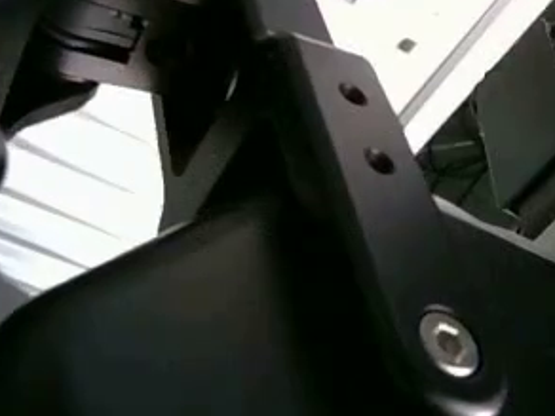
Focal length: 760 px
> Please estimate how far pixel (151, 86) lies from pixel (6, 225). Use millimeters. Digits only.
353
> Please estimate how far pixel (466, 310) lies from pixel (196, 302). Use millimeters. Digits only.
26
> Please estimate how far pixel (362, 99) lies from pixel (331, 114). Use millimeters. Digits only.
9
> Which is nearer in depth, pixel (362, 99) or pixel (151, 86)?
pixel (362, 99)
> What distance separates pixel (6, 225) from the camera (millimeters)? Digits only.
445
